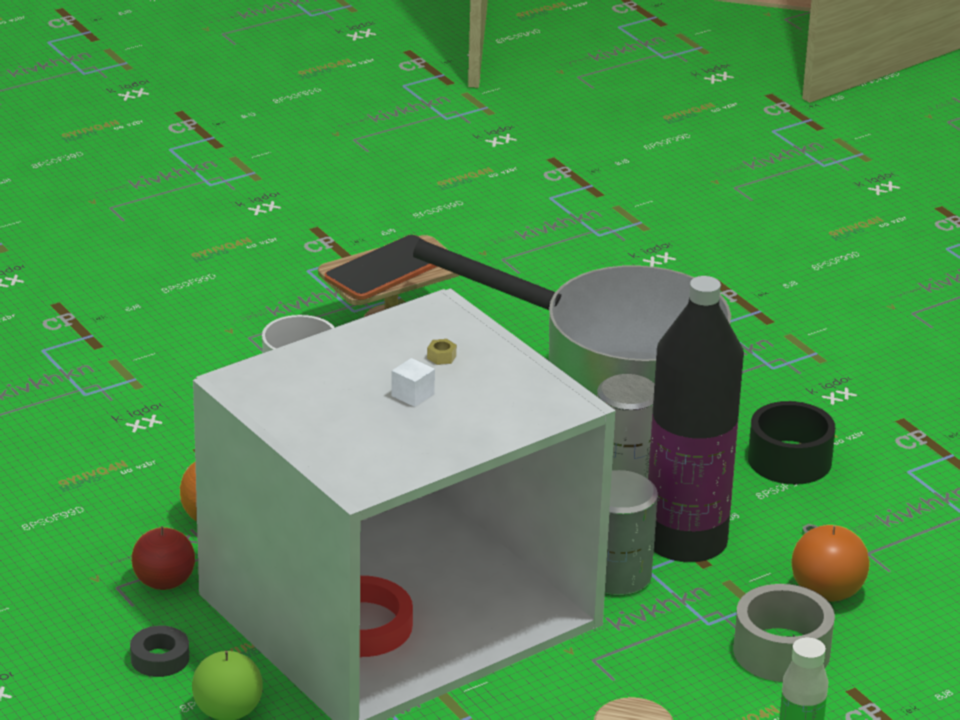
1. Which is the more distant of the point at (x=859, y=67) and the phone located at (x=379, y=269)? Answer in a sentence.
Of the point at (x=859, y=67) and the phone located at (x=379, y=269), the one sitting further away is the point at (x=859, y=67).
2. depth of the bottle located at (x=695, y=428)
Answer in a sentence.
Relative to the camera, the bottle located at (x=695, y=428) sits at a depth of 3.10 meters.
3. Who is nearer to the camera, the point at (x=31, y=160) or the point at (x=580, y=477)? Answer in a sentence.
Comparing how far the point at (x=31, y=160) and the point at (x=580, y=477) are from the camera, the nearer is the point at (x=580, y=477).
4. I'd like to know which is nearer the camera: the point at (x=117, y=238) or the nut located at (x=441, y=351). Answer in a sentence.
Between the point at (x=117, y=238) and the nut located at (x=441, y=351), the one more in the foreground is the nut located at (x=441, y=351).
5. Depth reading at the point at (x=626, y=550)? Answer in a sentence.
The photo places the point at (x=626, y=550) at a depth of 3.10 meters.
6. Calculate the distance from the nut located at (x=441, y=351) to the phone located at (x=379, y=269). Answer in a sentence.
The estimated distance from the phone located at (x=379, y=269) to the nut located at (x=441, y=351) is 0.51 meters.
7. At what distance from the camera does the point at (x=315, y=375) appear? Answer in a sentence.
Looking through the camera, the point at (x=315, y=375) is about 2.99 meters away.
